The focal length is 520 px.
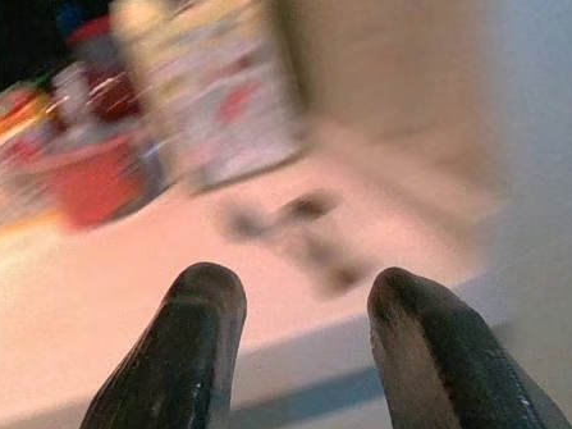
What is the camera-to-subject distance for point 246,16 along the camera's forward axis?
558 mm

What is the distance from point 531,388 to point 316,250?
311 millimetres

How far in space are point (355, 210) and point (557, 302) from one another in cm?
16.7

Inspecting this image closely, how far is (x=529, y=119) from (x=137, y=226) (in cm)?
40.1

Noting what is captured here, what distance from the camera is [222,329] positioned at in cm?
7.5

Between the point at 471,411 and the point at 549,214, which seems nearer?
the point at 471,411

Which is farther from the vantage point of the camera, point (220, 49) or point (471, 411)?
point (220, 49)

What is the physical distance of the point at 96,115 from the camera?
642 millimetres

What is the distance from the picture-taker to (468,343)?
70 mm

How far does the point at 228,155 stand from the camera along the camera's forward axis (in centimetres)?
59.2

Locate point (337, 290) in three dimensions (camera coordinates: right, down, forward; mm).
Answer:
(31, 46, 316)

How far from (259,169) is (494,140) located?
1.229 feet

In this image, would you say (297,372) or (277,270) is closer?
(297,372)

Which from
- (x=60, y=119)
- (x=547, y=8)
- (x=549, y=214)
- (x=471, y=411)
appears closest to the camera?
(x=471, y=411)

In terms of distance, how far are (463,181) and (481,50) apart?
0.217 feet

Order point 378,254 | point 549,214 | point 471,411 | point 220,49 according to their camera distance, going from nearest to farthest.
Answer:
point 471,411, point 549,214, point 378,254, point 220,49

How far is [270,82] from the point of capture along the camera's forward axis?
1.911 feet

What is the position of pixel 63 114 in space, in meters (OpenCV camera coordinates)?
(-0.278, -0.124, 0.646)

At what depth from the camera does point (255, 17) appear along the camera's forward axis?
1.836 feet

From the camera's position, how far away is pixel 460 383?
0.064 m

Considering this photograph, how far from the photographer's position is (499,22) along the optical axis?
0.241 m

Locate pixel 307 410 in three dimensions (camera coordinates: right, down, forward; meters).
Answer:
(0.014, 0.123, 0.319)

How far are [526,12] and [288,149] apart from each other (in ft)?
1.255
